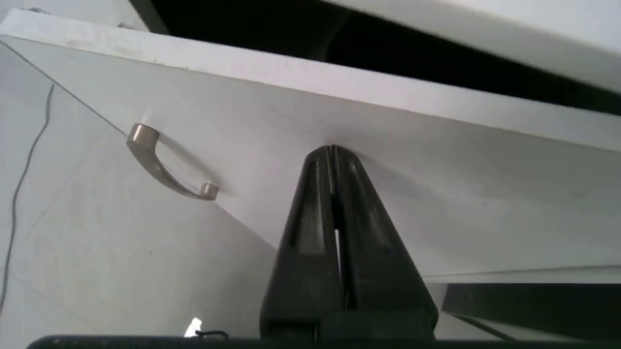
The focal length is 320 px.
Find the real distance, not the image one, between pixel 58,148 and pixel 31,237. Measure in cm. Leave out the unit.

31.7

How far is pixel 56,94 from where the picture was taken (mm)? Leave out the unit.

1212

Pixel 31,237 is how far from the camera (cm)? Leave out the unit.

104.2

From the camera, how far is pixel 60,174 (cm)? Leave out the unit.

110.1

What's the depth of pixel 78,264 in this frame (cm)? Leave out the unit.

100.2

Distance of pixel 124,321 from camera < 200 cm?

Yes

